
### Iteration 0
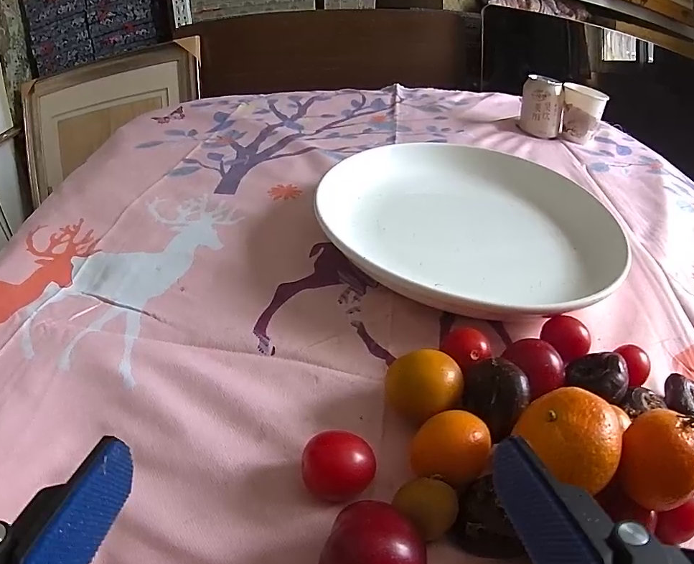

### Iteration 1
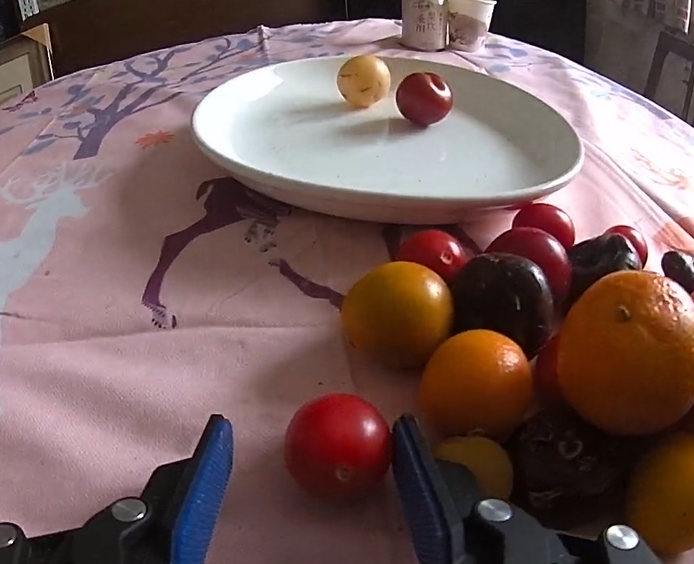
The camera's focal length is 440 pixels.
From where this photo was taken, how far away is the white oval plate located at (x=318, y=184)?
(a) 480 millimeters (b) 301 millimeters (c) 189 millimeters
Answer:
c
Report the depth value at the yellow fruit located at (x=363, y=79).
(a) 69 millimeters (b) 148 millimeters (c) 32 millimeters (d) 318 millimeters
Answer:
d
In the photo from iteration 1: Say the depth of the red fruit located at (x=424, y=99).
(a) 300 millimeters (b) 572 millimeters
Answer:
a
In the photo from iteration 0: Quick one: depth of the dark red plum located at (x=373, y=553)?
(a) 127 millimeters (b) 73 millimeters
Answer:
a
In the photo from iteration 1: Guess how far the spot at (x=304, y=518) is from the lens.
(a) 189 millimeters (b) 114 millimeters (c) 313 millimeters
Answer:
b
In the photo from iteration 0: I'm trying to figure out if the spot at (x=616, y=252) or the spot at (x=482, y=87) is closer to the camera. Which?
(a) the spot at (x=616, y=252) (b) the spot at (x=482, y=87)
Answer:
a
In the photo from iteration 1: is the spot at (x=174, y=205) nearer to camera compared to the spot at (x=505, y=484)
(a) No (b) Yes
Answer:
a
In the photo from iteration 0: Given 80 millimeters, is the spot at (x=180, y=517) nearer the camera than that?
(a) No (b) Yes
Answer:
a
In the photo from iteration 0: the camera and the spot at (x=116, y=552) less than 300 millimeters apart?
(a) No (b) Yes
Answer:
b
